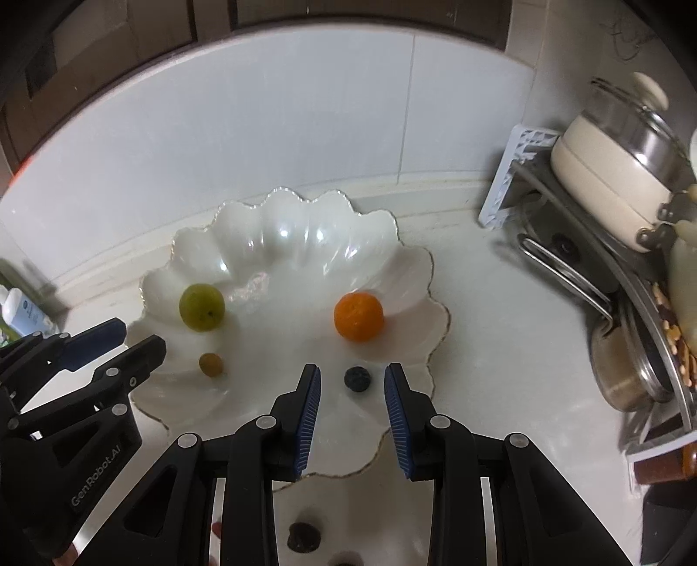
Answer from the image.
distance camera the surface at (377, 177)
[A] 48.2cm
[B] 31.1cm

B

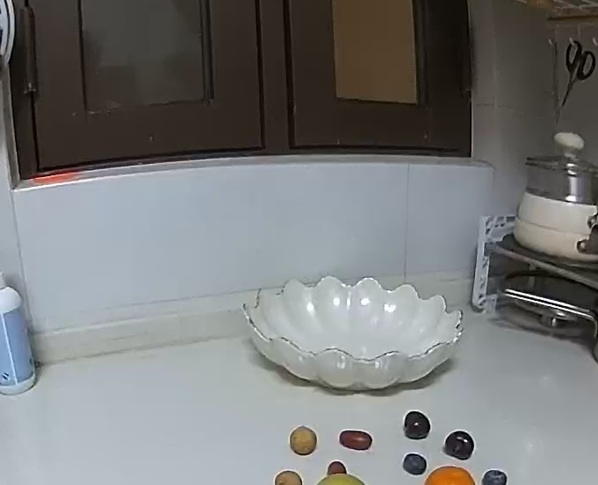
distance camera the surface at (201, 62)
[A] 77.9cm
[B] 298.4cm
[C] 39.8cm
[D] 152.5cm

A

